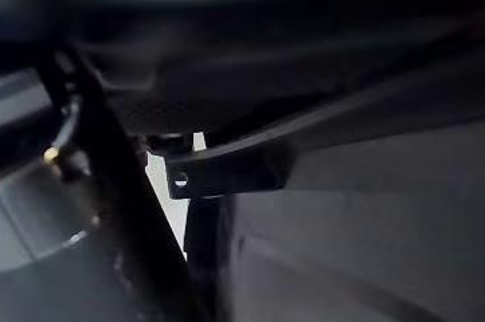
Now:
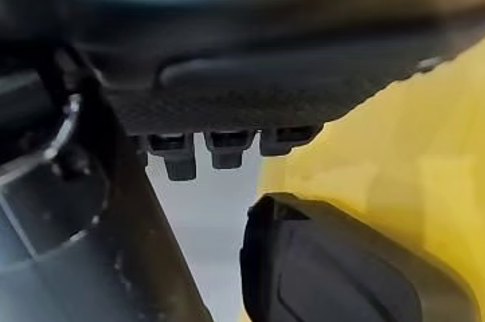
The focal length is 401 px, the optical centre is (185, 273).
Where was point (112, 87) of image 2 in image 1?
on the gripper
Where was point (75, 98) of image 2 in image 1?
on the gripper
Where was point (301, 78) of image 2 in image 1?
on the gripper
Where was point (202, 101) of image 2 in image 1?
on the gripper
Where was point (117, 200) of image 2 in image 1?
on the gripper
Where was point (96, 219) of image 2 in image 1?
on the gripper
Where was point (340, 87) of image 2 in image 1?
on the gripper
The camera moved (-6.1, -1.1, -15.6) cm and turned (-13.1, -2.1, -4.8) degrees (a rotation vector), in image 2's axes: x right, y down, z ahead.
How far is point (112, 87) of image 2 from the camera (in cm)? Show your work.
Same point in image 1: it moves with the camera, so can't triangulate
Depth ≈ 6.1 cm
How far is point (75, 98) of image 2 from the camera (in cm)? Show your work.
Same point in image 1: it moves with the camera, so can't triangulate
Depth ≈ 5.5 cm
